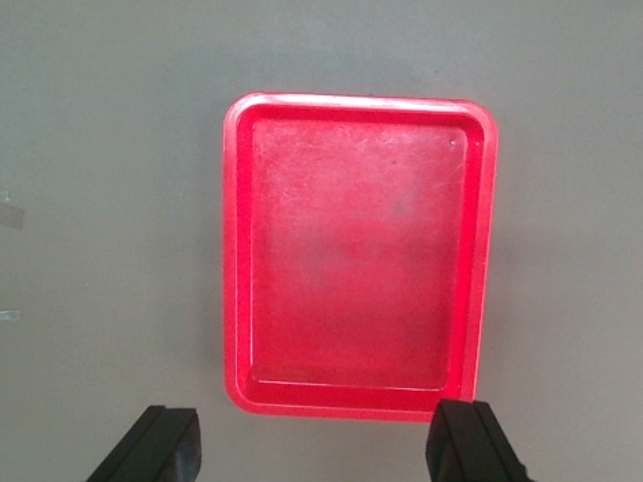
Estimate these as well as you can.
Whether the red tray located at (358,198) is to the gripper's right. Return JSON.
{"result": true}
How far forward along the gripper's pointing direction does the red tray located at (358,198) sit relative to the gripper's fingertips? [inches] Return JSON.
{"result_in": 15.5}
